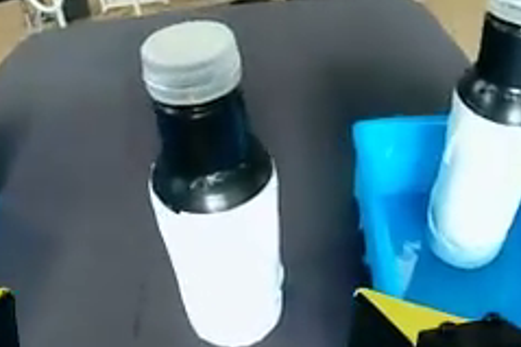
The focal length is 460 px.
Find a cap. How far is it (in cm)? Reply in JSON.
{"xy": [192, 64], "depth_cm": 17.4}
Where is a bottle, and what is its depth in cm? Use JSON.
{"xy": [498, 127], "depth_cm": 21.9}
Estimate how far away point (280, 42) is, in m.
0.60
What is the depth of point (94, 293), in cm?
32.5
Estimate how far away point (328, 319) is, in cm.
28.1
